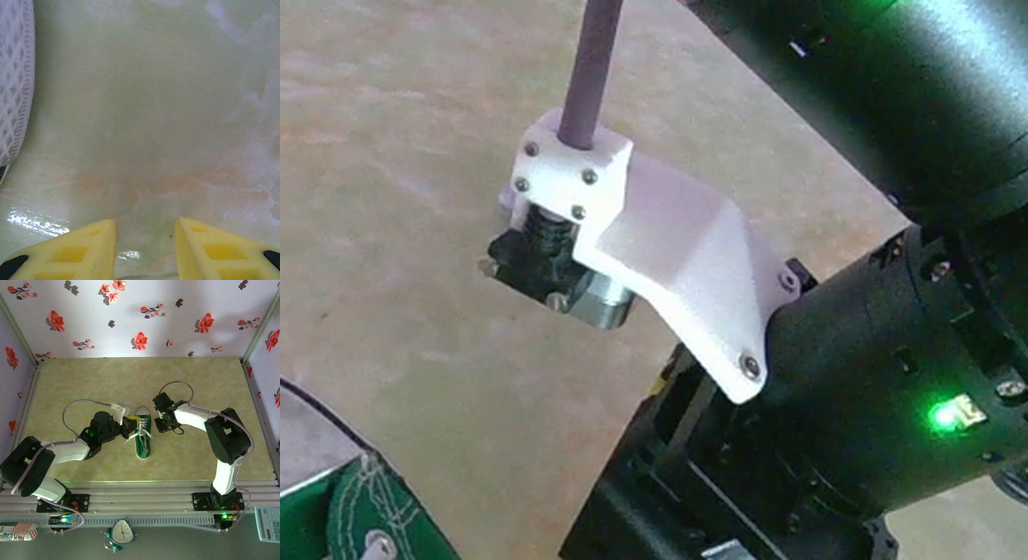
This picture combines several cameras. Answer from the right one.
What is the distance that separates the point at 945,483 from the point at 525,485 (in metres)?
0.141

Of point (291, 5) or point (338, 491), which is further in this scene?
point (291, 5)

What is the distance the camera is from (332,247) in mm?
306

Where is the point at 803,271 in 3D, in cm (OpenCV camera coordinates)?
(4.1, -0.2, 23.2)

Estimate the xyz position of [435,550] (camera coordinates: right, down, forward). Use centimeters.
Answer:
(-5.7, 7.0, 19.9)

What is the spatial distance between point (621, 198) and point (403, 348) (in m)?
0.136

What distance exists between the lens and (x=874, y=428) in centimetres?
17.3

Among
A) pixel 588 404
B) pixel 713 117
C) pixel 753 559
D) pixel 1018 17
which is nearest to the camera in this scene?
pixel 1018 17

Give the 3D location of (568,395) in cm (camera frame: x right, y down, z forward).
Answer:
(-3.3, 4.5, 30.7)

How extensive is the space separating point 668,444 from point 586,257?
1.89 inches

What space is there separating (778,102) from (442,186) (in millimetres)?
347

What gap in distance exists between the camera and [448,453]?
261mm

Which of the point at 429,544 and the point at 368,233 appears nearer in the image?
the point at 429,544

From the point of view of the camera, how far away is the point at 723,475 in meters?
0.171

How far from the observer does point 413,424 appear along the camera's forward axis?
0.263 m

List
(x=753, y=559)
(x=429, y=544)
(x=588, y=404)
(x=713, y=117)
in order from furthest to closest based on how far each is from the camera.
(x=713, y=117) > (x=588, y=404) > (x=429, y=544) > (x=753, y=559)

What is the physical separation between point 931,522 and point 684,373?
0.670 ft

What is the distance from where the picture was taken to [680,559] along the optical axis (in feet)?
0.634

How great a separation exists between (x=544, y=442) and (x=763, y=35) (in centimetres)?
19.1

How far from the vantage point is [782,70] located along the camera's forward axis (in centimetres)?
13.3

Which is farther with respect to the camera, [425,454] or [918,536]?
[918,536]

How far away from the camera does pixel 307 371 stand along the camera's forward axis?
258mm

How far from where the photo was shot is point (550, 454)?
281 millimetres
